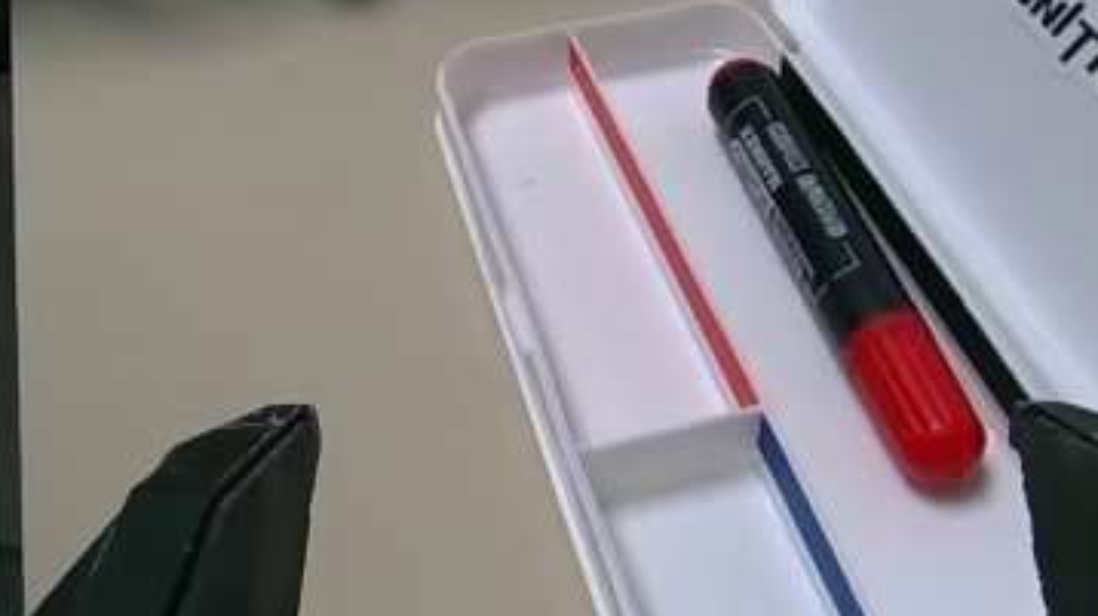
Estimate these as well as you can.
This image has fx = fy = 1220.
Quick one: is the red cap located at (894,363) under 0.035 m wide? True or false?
True.

